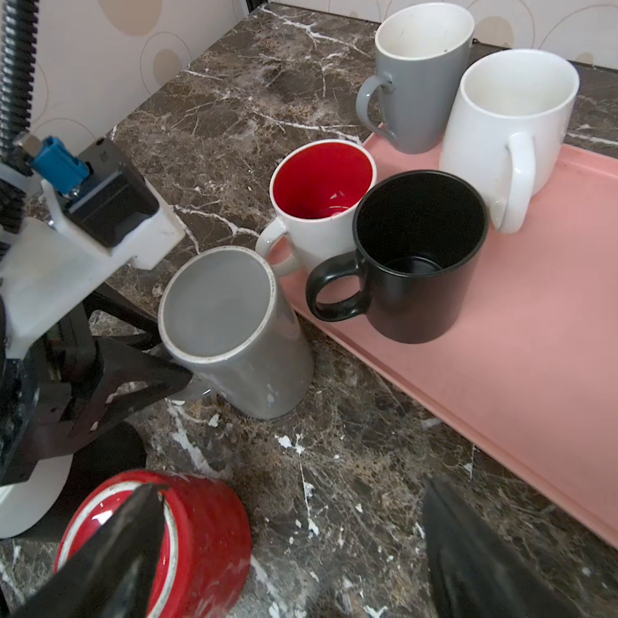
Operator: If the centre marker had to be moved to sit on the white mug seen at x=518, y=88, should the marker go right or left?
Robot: right
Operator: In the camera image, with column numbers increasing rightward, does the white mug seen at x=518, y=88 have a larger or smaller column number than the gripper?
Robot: larger
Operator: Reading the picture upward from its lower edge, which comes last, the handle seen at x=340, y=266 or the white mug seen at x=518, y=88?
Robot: the white mug
